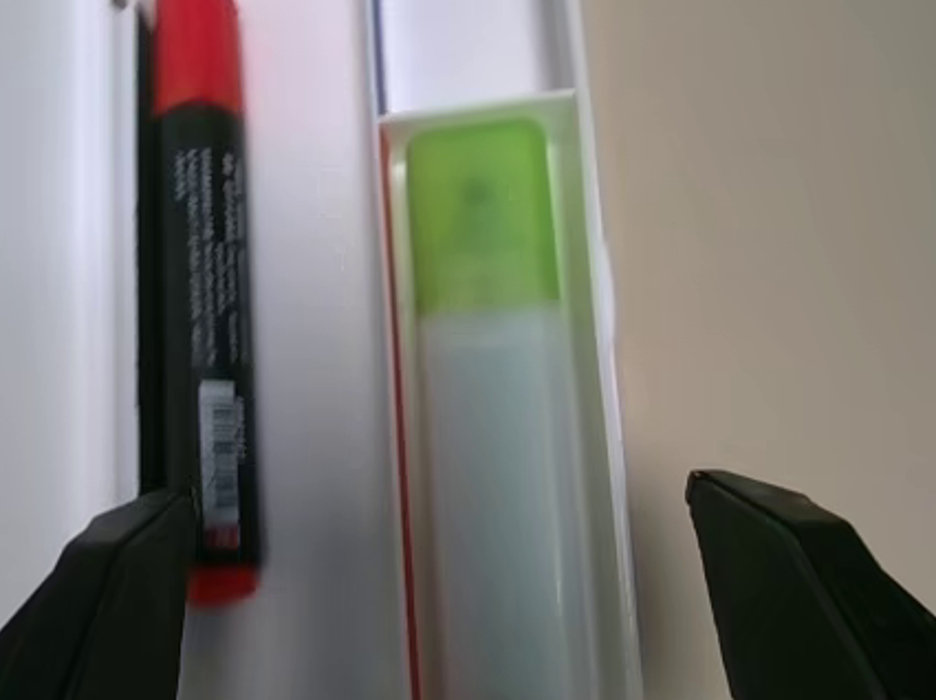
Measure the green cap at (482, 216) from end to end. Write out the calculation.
Physical size: about 2.5 cm
Edge pixels: (409, 223), (552, 210)
Size in the image = sqrt((552 - 409)^2 + (223 - 210)^2) = 144 px
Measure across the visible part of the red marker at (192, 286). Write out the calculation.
Physical size: about 1.6 cm
Edge pixels: (162, 288), (248, 285)
Size in the image = sqrt((248 - 162)^2 + (288 - 285)^2) = 86 px
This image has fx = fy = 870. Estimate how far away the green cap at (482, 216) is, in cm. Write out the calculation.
Depth = focal length * physical size / size in the image = 870 * 2.5 / 144 = 15.1 cm
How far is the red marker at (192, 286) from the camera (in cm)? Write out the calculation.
Depth = focal length * physical size / size in the image = 870 * 1.6 / 86 = 16.2 cm
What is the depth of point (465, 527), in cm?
15.1
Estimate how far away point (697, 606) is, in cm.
15.1
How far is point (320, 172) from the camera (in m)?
0.168
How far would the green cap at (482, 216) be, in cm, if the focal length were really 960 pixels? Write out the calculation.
Depth = focal length * physical size / size in the image = 960 * 2.5 / 144 = 16.7 cm
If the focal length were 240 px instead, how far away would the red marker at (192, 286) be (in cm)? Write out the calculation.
Depth = focal length * physical size / size in the image = 240 * 1.6 / 86 = 4.5 cm
